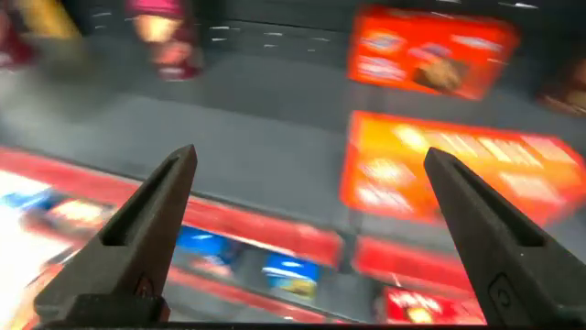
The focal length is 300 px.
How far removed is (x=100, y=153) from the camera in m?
0.39

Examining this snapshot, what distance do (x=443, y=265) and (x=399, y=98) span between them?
25.4 cm

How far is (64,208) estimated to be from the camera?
2.341ft

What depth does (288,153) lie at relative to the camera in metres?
0.39

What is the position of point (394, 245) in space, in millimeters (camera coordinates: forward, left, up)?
(305, -106, -84)

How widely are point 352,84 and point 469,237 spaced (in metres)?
0.41

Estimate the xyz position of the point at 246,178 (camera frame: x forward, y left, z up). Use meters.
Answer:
(0.367, 0.054, -0.018)

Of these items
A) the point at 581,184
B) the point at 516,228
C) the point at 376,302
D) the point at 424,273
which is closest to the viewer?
the point at 516,228

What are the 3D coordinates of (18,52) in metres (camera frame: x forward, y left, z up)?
(0.522, 0.476, 0.194)

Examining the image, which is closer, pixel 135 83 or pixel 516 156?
pixel 516 156

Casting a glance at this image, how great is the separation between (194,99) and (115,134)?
0.12 metres

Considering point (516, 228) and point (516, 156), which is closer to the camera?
point (516, 228)

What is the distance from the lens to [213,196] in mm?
352

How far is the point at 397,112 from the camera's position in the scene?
17.01 inches

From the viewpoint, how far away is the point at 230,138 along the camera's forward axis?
404 mm

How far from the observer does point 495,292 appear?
3.16 inches

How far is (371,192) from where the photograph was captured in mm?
301

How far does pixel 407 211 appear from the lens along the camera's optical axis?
309 millimetres

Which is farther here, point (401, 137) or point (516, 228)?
point (401, 137)

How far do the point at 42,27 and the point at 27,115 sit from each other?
0.782 ft

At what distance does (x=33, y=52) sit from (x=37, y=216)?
42.8cm

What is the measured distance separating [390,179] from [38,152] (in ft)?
1.44

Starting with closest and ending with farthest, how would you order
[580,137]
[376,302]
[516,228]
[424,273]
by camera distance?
[516,228] < [424,273] < [580,137] < [376,302]
